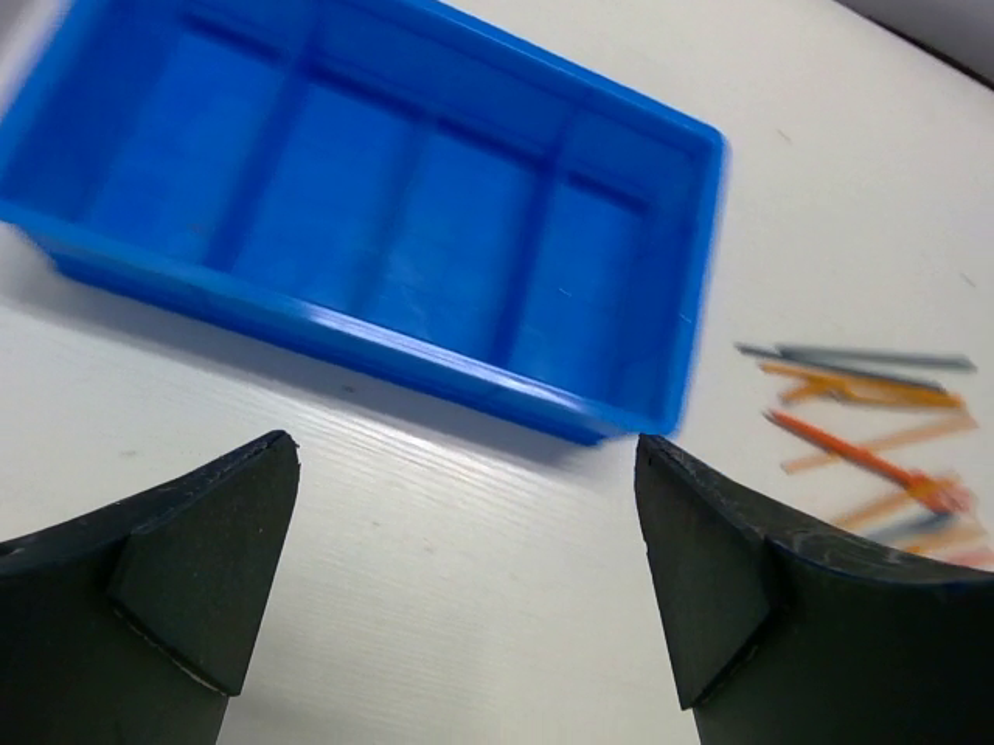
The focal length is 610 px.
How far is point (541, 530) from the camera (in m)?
0.370
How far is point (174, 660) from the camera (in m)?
0.093
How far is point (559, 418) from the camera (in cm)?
34.0
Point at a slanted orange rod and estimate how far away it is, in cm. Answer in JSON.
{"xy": [948, 500], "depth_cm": 46.0}
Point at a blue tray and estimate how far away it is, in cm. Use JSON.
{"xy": [378, 187], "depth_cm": 38.3}
